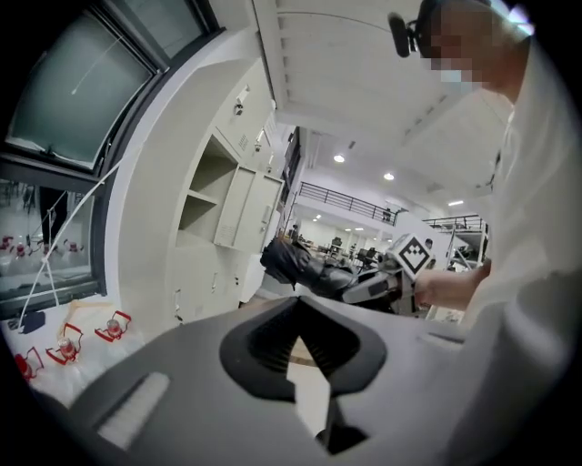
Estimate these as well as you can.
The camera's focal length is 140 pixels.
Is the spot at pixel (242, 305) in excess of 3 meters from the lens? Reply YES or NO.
NO
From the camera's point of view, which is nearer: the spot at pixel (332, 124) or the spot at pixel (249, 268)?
spot at pixel (249, 268)
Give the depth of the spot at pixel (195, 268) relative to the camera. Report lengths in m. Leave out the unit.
0.52
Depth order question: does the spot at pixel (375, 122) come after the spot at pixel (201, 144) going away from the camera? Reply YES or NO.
YES
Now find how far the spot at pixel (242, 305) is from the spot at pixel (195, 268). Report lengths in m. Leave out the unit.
1.00
